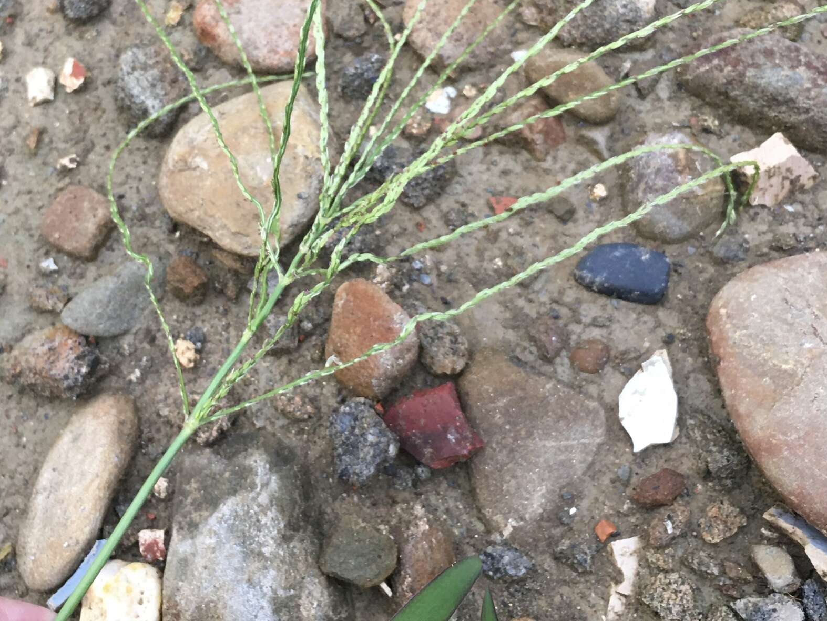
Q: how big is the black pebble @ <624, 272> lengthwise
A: roughly 1 in
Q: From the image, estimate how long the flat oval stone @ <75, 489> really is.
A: roughly 2 in
